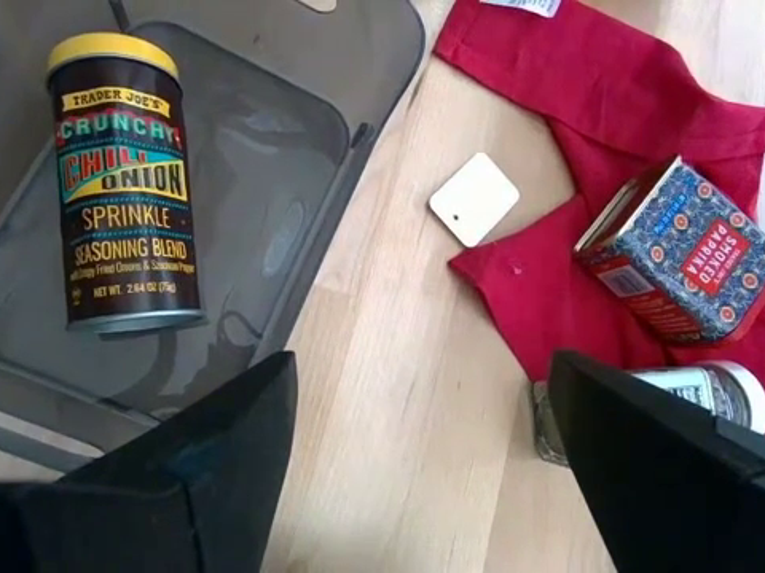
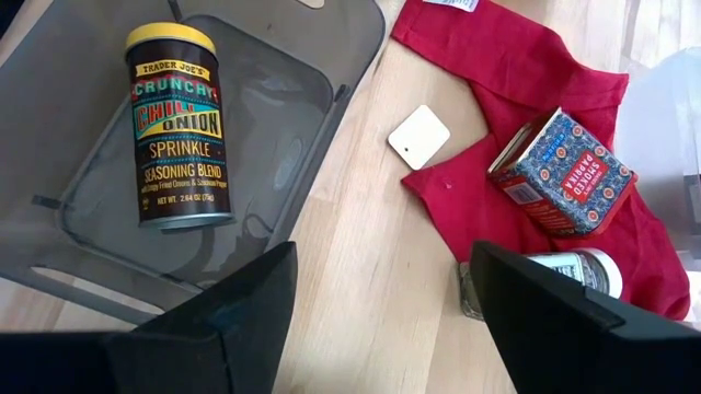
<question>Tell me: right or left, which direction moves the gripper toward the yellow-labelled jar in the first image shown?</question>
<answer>left</answer>
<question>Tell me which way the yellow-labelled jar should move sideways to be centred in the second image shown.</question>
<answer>right</answer>
